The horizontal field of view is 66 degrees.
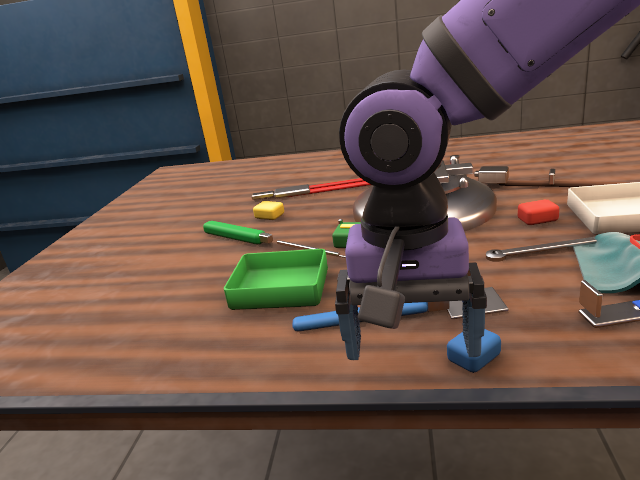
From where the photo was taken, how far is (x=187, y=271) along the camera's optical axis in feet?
2.671

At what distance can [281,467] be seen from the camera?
137.9cm

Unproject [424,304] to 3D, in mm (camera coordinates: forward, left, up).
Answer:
(609, -128, -79)

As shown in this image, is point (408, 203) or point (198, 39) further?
point (198, 39)

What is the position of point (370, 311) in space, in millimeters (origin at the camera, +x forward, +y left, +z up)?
(316, -32, -46)

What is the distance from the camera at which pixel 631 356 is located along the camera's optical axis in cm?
50.0

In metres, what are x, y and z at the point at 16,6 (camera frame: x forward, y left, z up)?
(2.230, 1.365, 1.050)

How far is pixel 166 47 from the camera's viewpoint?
222.6 centimetres

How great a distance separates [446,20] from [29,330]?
26.98 inches

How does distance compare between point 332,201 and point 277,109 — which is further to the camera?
point 277,109

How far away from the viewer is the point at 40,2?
7.251 feet

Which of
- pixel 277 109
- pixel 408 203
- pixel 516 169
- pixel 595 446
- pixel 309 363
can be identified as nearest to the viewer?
pixel 408 203

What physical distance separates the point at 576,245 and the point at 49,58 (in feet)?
8.006

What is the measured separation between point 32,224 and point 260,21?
1.609 meters

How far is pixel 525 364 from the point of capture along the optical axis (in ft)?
1.671

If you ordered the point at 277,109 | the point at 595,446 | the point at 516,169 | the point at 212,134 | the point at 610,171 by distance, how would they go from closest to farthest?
the point at 610,171, the point at 516,169, the point at 595,446, the point at 212,134, the point at 277,109

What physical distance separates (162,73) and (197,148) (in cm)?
36.7

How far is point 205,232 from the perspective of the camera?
949 millimetres

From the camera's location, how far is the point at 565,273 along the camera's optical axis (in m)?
0.657

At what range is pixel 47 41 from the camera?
228.0 cm

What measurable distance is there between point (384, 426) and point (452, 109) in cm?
32.9

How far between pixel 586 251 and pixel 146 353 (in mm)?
605
